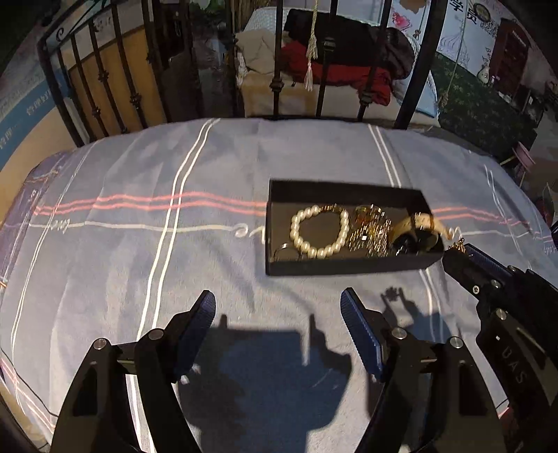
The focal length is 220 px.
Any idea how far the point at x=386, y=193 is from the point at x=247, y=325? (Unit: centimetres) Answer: 21.9 centimetres.
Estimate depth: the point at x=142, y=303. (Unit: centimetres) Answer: 18.0 centimetres.
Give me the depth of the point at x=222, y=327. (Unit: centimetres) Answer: 18.0 centimetres.
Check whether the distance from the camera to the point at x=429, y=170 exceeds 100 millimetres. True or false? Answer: True.
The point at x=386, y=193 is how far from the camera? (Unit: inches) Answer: 9.4 inches.
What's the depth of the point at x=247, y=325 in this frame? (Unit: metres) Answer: 0.182 metres.
